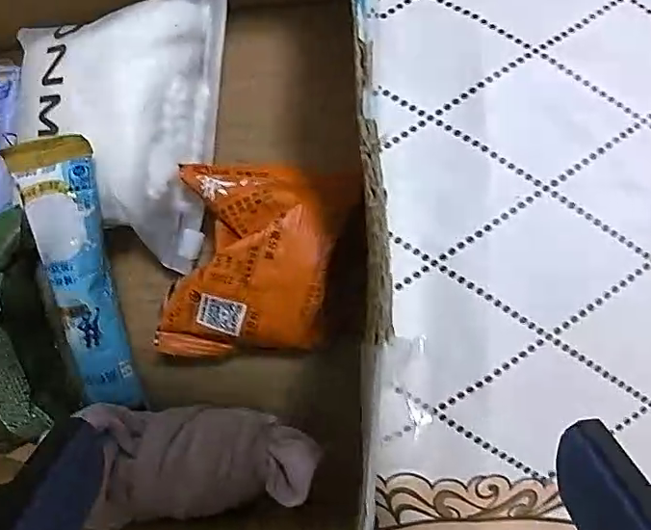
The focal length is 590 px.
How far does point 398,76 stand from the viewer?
25.9 centimetres

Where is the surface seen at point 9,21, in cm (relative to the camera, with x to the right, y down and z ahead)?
(-16.2, -12.4, 25.3)

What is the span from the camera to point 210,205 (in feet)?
0.71

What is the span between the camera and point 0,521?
7.4cm

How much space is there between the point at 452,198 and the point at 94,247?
5.88 inches

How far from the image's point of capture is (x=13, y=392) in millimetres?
234

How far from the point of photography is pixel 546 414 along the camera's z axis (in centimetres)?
24.2

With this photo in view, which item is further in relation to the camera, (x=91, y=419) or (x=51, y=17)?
(x=51, y=17)

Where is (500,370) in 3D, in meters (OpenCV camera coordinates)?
(0.075, 0.046, 0.246)

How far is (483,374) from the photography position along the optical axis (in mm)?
247

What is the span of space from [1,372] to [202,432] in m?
0.10

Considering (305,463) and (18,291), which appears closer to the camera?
(305,463)

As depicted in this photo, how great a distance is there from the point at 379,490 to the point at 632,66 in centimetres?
22.8

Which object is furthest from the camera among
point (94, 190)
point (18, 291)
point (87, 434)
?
point (18, 291)

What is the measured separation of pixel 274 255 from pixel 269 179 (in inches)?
1.24

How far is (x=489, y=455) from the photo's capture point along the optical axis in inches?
9.63

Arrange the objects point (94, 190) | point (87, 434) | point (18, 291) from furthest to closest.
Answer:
point (18, 291) > point (94, 190) > point (87, 434)

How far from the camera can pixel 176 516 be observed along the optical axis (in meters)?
0.21

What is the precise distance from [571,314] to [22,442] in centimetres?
27.2

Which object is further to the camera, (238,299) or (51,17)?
(51,17)

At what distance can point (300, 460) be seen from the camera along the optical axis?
0.703 ft

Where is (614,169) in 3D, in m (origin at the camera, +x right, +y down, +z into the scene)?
(0.130, -0.043, 0.241)

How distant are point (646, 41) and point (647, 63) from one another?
0.01 meters
